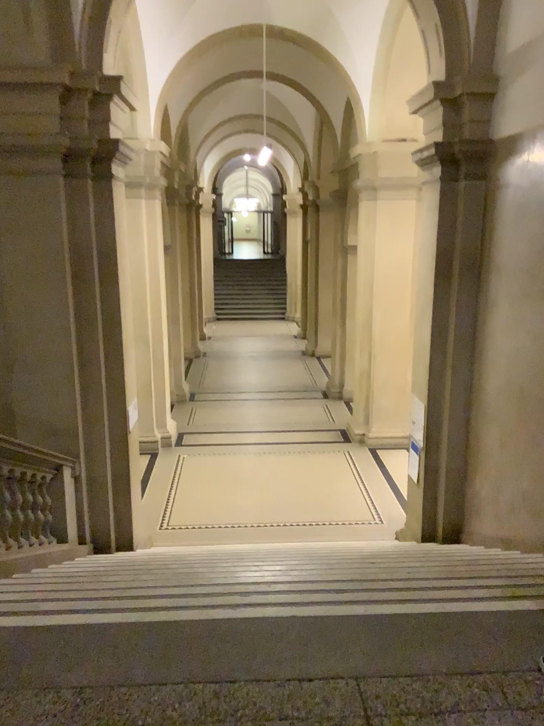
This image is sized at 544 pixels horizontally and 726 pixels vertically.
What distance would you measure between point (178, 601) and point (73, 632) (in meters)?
0.35

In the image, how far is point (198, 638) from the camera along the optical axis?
1.92 meters

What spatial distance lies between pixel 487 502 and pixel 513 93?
126 inches

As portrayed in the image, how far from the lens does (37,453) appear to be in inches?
166

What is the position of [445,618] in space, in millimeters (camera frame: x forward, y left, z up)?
(1996, -580, -877)

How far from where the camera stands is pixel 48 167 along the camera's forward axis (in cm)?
484

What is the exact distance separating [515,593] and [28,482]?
3248 millimetres

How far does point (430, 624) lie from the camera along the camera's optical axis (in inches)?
77.8

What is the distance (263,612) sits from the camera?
2.04m

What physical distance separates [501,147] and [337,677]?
4.29m

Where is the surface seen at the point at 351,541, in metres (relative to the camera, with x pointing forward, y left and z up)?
(5.00, -0.67, -1.56)

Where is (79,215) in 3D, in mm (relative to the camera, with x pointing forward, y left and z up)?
(4973, 1591, 1157)

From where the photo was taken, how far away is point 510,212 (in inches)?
184

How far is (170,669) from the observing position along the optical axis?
178 centimetres

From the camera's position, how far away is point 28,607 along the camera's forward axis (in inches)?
82.2

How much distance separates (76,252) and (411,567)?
3.59 meters

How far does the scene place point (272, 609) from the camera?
2.06 m
